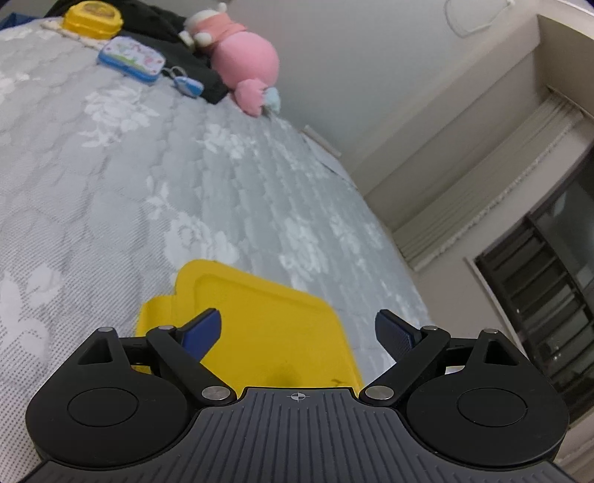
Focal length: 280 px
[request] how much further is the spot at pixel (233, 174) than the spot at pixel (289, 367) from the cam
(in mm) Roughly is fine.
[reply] 273 millimeters
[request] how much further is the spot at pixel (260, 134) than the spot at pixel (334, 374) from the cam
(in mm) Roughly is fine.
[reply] 507 millimeters
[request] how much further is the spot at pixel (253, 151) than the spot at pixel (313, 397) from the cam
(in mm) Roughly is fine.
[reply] 550 millimeters
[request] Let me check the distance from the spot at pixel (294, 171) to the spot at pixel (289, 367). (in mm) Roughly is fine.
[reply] 617 millimeters
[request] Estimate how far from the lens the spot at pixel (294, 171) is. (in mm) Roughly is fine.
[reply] 743 millimeters
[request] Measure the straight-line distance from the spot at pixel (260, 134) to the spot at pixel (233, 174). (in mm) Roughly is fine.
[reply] 324 millimeters
